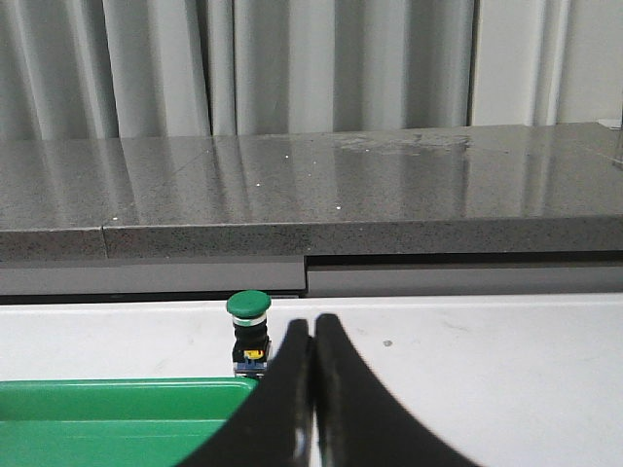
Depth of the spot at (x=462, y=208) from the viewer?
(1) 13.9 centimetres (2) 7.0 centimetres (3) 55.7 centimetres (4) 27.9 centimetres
3
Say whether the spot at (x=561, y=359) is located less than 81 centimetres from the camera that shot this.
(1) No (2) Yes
2
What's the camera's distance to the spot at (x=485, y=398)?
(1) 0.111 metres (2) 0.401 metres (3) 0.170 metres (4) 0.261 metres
2
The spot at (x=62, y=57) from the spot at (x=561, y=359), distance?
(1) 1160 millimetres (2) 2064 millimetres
1
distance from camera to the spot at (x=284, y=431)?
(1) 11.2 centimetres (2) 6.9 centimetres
2
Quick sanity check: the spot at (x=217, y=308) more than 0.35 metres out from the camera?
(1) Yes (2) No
1
